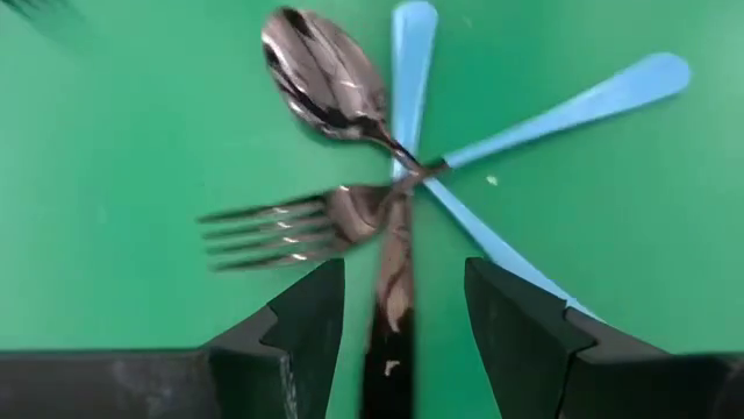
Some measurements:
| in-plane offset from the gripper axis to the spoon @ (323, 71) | 32 millimetres left; 58 millimetres up |
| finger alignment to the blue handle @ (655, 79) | 107 millimetres right; 55 millimetres up |
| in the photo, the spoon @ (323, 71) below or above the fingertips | above |
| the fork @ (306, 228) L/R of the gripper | left |
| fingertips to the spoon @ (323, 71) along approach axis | 75 millimetres |
